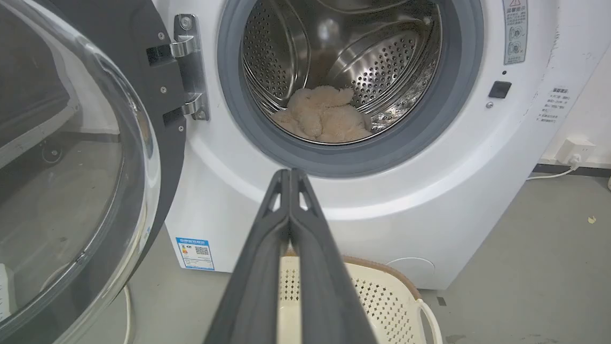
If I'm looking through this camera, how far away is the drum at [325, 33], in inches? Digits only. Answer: 26
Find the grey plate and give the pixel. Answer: not in frame
